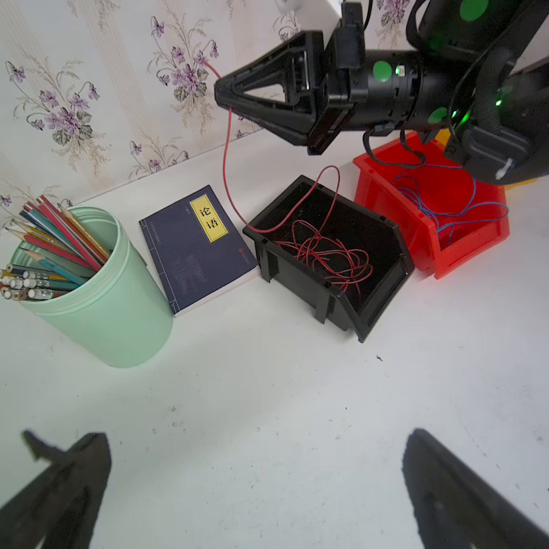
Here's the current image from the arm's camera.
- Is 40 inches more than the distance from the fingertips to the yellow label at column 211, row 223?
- yes
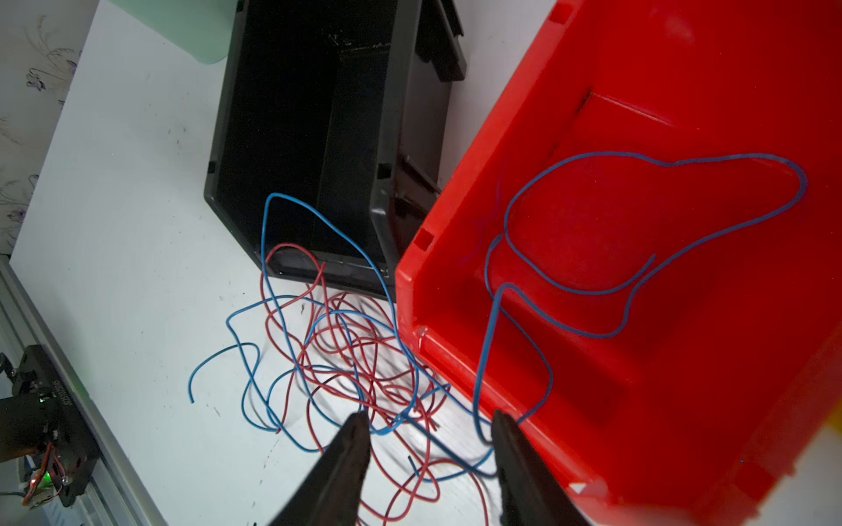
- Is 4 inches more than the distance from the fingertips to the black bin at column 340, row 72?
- no
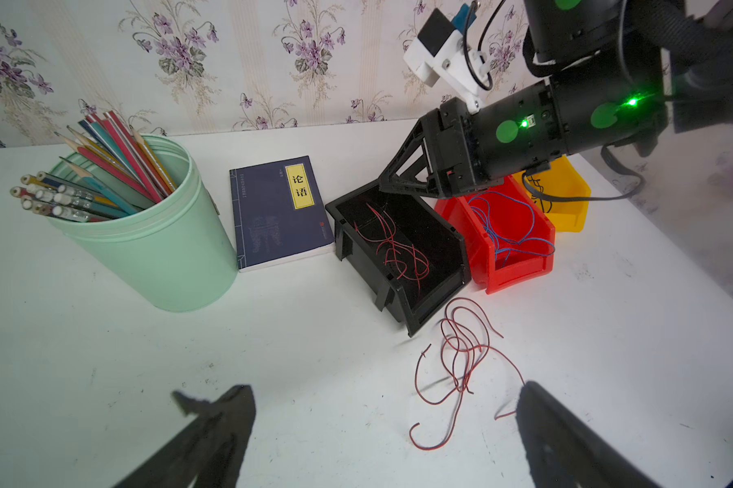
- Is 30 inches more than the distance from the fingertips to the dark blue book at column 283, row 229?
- yes
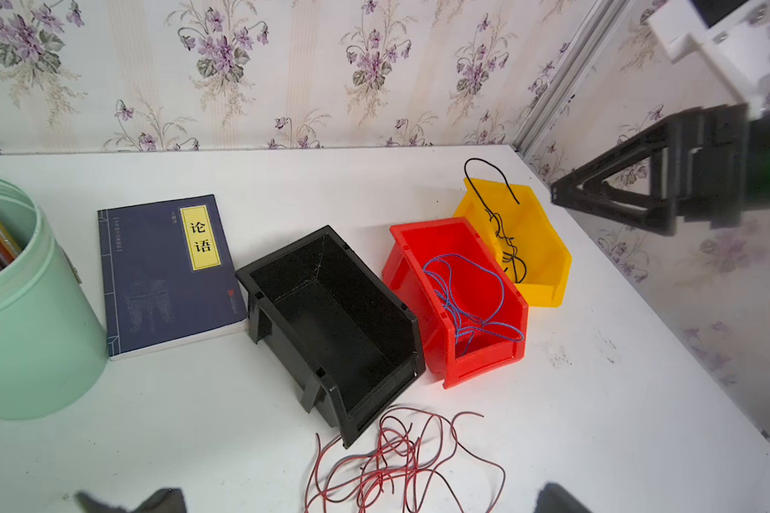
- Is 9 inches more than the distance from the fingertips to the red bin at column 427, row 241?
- no
